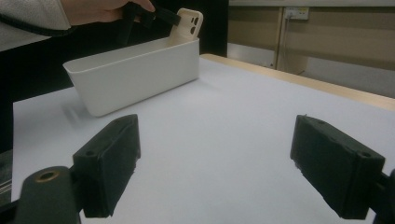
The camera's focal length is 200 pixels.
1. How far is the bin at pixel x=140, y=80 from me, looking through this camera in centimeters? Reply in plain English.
About 40.2 centimetres.
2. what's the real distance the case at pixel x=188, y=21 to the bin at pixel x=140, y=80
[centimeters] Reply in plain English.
Looks like 19.4 centimetres.
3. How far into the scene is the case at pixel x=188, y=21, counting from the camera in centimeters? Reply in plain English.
Around 48.2 centimetres.
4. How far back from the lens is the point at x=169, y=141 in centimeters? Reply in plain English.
31.0 centimetres.
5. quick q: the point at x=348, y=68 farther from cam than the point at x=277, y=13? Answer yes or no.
yes
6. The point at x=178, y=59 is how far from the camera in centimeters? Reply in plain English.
Estimated at 44.1 centimetres.
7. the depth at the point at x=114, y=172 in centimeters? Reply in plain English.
Its depth is about 7.1 centimetres.
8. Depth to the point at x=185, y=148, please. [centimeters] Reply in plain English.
29.3 centimetres or so.
